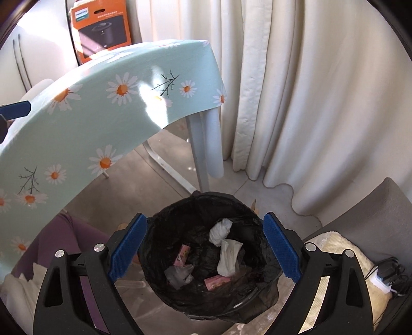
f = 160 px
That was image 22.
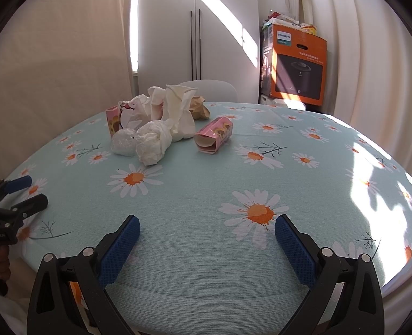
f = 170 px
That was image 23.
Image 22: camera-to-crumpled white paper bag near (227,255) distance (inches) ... 13.6
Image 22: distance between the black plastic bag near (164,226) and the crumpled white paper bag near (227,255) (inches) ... 6.6
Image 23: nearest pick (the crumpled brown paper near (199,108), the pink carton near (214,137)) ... pink carton
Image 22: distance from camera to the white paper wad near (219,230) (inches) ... 14.9
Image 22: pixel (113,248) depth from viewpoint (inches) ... 2.7
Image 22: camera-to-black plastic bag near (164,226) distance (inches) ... 12.4
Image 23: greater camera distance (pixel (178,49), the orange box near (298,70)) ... pixel (178,49)
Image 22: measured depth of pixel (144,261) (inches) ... 9.3
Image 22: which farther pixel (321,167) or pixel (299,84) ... pixel (321,167)
